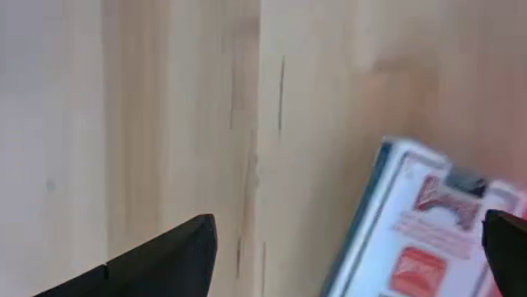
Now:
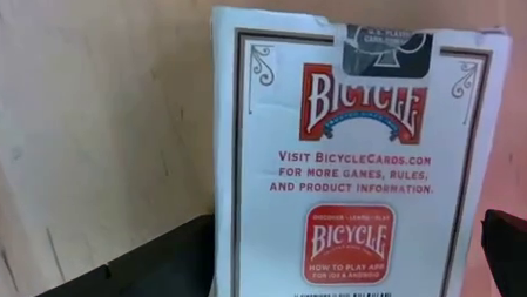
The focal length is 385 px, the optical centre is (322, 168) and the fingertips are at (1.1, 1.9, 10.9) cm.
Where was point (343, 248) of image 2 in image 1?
[414, 274]
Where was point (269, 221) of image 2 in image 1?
[382, 244]
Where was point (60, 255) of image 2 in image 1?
[267, 258]
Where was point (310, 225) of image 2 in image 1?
[402, 255]
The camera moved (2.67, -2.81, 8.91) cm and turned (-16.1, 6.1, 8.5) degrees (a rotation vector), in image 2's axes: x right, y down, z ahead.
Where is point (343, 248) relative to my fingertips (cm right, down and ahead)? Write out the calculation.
Match in image 1: (414, 274)
Lens distortion: small
With the camera's turn undone = (414, 274) rotated by (16.1, -6.1, -8.5) degrees = (375, 152)
Parallax in y = 152 - 248 = -96 px
Pixels from centre = 152 - 168 = -16 px
Depth = (focal length * move down - pixels from centre * move ahead) / parallax = (385 * (-2.81) - (-16) * 8.91) / (-96) = (-1081.85 - (-142.56)) / (-96) = -939.29 / (-96) = 9.8 cm
Right of the camera = (x - centre x) * depth / focal length = (343 - 322) * 9.8 / 385 = 0.5 cm
Down from the camera = (y - centre y) * depth / focal length = (248 - 168) * 9.8 / 385 = 2.0 cm
From the fingertips = (right, down, depth) - fingertips = (0.5, 2.0, 9.8) - (1.1, 1.9, 10.9) = (-0.6, 0.1, -1.1) cm
Between the fingers? yes
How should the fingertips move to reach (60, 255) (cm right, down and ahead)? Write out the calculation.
Match in image 1: (267, 258)
Lens distortion: small
With the camera's turn undone = (267, 258) rotated by (16.1, -6.1, -8.5) degrees = (232, 159)
Parallax in x = 232 - 60 = 172 px
Pixels from centre = 232 - 322 = -90 px
Depth = (focal length * move right - pixels from centre * move ahead) / parallax = (385 * 2.67 - (-90) * 8.91) / 172 = (1027.95 - (-801.9)) / 172 = 1829.85 / 172 = 10.6 cm
Right of the camera = (x - centre x) * depth / focal length = (60 - 322) * 10.6 / 385 = -7.2 cm
Down from the camera = (y - centre y) * depth / focal length = (255 - 168) * 10.6 / 385 = 2.4 cm
From the fingertips = (right, down, depth) - fingertips = (-7.2, 2.4, 10.6) - (1.1, 1.9, 10.9) = (-8.3, 0.5, -0.3) cm
Between the fingers? no
